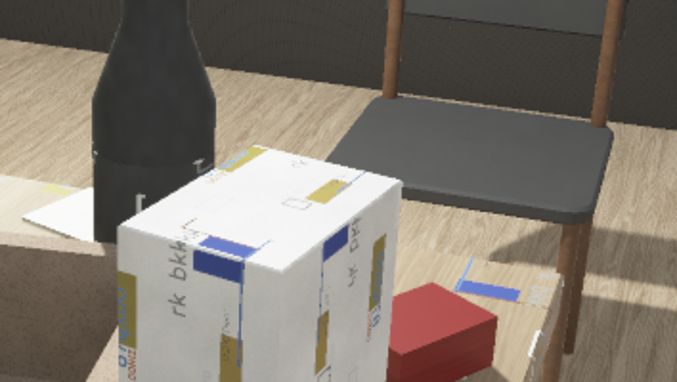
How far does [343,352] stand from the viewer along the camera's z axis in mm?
520

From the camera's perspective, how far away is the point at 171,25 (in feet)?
2.120

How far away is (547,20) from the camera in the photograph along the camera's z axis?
2486 millimetres

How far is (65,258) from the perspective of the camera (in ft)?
2.163

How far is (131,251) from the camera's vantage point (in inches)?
19.01

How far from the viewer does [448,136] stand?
2.438 meters

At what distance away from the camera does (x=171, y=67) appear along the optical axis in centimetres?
64.7
